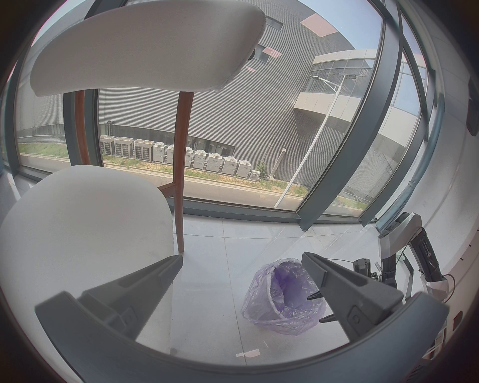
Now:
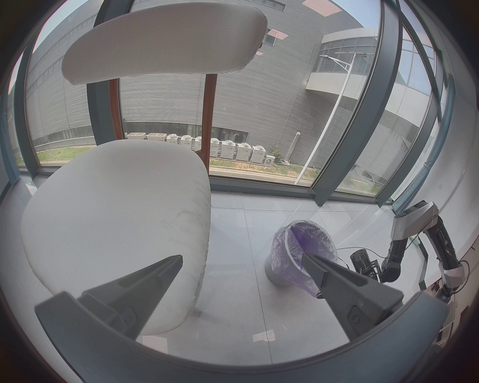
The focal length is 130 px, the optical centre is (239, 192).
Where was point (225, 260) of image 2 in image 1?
[202, 296]
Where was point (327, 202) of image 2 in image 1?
[312, 226]
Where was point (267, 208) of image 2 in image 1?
[249, 236]
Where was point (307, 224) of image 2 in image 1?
[292, 263]
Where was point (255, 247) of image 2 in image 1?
[236, 281]
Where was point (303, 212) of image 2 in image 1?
[287, 239]
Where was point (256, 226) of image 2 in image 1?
[237, 257]
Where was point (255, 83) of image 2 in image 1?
[244, 102]
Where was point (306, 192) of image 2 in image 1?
[290, 216]
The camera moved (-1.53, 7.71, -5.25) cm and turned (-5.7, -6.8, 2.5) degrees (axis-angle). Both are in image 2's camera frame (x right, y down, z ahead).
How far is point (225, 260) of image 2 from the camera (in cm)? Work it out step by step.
Same point in image 1: (202, 296)
Lens distortion: too large to triangulate
Depth by eye: about 52.2 cm
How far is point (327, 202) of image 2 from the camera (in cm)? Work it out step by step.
Same point in image 1: (312, 226)
Lens distortion: too large to triangulate
Depth by eye: about 101.2 cm
